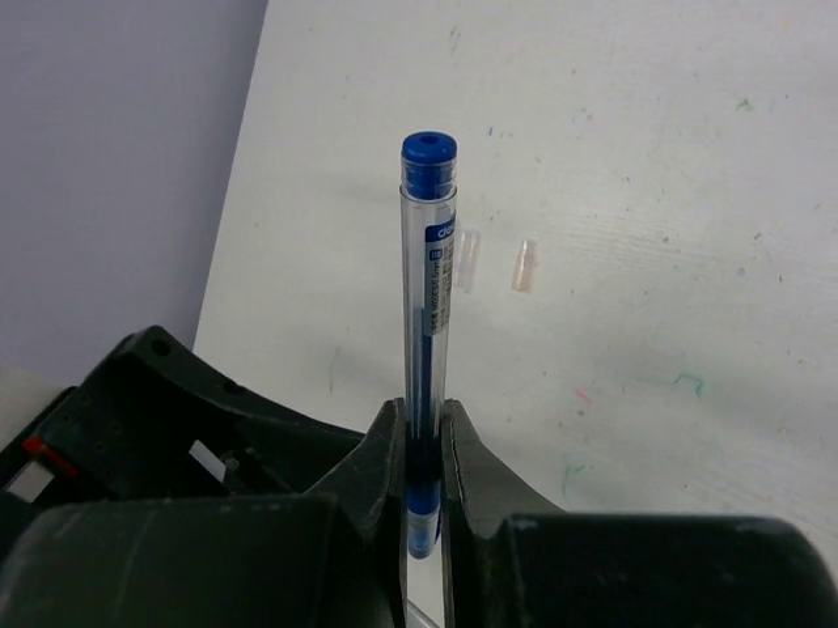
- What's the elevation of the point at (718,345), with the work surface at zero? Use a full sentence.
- Measured up from the work surface, the point at (718,345) is at 0.0cm.
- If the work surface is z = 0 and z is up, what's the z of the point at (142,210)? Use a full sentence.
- Relative to the work surface, the height of the point at (142,210) is 7.2cm.
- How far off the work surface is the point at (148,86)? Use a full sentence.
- The point at (148,86) is 9.0cm above the work surface.
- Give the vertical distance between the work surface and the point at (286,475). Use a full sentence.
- Relative to the work surface, the height of the point at (286,475) is 18.0cm.
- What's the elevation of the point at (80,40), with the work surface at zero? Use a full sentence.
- Relative to the work surface, the height of the point at (80,40) is 15.6cm.
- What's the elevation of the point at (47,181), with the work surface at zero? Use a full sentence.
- Relative to the work surface, the height of the point at (47,181) is 16.3cm.
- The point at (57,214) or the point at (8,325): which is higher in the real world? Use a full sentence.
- The one that's higher is the point at (8,325).
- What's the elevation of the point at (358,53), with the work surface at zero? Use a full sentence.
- The point at (358,53) is 0.0cm above the work surface.
